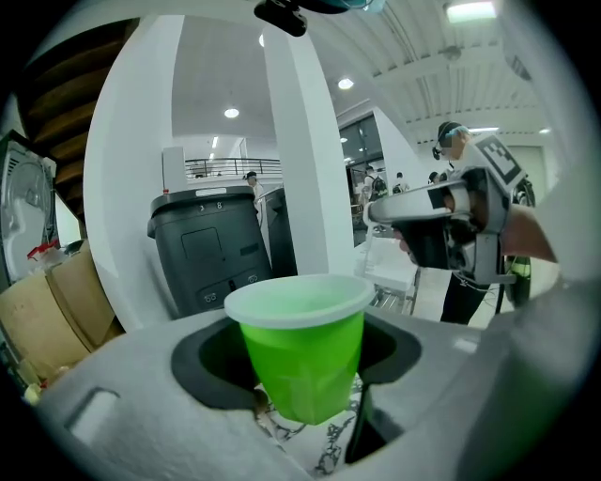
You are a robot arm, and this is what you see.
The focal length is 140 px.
Pick the nearer of pixel x=330, y=217 and the cup located at x=302, y=358. -> cup located at x=302, y=358
What's farther from the viewpoint: pixel x=198, y=284 or pixel x=411, y=303? -> pixel x=411, y=303
Looking at this photo, what's the depth of pixel x=429, y=274? I need it in centimetres. Just the number. -> 171.6
Say the depth of pixel x=229, y=156. I need it in centimetres. Just the number. -> 438.2
Compute the depth of pixel x=347, y=114 in camera coordinates. I need it in centimetres. Just the number. -> 382.8
Camera-to-pixel x=175, y=170 range? I need it in centimetres. Just the number. -> 117.9
What's the straight distance from the cup located at x=302, y=358 over to pixel x=330, y=217? I need it in centimetres. Just the number. -> 53.0
What is the Euclidean distance between pixel x=229, y=156 and pixel x=175, y=170? I need it in centimetres. Just the number. -> 407.5
